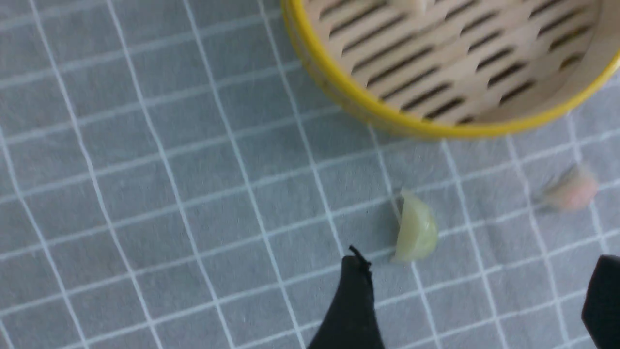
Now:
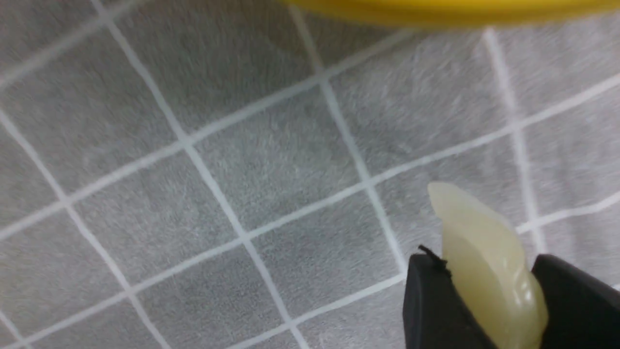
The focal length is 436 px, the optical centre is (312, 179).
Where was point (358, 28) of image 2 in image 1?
[396, 136]
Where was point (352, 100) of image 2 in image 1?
[392, 163]
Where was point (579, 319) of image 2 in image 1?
on the gripper
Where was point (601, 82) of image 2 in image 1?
[491, 164]
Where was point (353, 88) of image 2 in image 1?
[393, 158]
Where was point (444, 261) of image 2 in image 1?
on the gripper
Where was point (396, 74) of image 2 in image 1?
[410, 154]
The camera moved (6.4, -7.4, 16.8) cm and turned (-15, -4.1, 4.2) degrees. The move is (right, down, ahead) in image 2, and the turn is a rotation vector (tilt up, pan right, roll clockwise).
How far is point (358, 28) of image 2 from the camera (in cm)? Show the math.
Same point in image 1: (396, 136)
Lens distortion: small
Corrected for the turn = (396, 136) rotated by (15, 4.1, -4.2) degrees = (428, 5)
Disparity in x = 428 - 358 = 70 px
Pixels from centre = 428 - 312 = 116 px
Depth = (focal length * move right - pixels from centre * move ahead) / disparity = (436 * 6.4 - 116 * 16.8) / 70 = (2790.4 - 1948.8) / 70 = 841.6 / 70 = 12.0 cm
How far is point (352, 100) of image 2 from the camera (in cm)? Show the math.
Same point in image 1: (392, 163)
Lens distortion: small
Corrected for the turn = (392, 163) rotated by (15, 4.1, -4.2) degrees = (424, 36)
Disparity in x = 424 - 352 = 72 px
Pixels from centre = 424 - 312 = 112 px
Depth = (focal length * move right - pixels from centre * move ahead) / disparity = (436 * 6.4 - 112 * 16.8) / 72 = (2790.4 - 1881.6) / 72 = 908.8 / 72 = 12.6 cm
